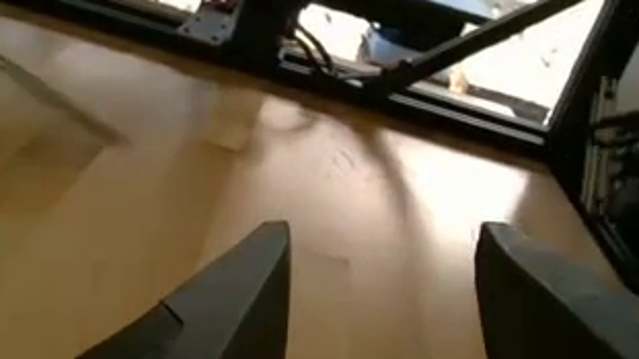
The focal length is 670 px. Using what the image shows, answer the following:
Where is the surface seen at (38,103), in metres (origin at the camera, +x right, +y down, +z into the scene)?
(-0.220, -0.060, 0.513)

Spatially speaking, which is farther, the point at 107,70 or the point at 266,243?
the point at 107,70

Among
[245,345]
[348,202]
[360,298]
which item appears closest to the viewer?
[245,345]

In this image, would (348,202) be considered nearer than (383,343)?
No

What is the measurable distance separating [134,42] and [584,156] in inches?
19.31

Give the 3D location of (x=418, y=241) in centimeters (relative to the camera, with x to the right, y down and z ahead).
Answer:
(7.5, 4.6, 51.2)

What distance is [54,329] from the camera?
1.052 ft

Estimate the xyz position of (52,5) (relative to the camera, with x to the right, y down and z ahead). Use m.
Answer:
(-0.286, -0.187, 0.696)

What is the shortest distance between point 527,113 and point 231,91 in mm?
362

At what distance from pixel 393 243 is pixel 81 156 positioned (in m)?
0.233

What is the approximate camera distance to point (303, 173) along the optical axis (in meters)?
0.551

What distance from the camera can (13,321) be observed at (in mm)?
318

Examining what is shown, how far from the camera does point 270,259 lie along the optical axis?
9.1 cm

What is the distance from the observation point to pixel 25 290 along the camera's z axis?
1.108 ft

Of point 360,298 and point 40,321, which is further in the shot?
point 360,298

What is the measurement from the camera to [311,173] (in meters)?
0.556

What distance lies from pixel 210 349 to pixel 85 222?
0.359 m

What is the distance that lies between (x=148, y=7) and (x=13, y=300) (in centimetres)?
51.0

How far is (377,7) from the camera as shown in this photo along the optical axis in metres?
1.129

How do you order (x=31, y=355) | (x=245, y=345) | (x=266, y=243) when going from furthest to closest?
(x=31, y=355)
(x=266, y=243)
(x=245, y=345)

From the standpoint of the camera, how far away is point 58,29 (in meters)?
0.663

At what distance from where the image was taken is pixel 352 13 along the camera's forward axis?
1132mm

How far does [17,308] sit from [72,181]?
0.422 feet
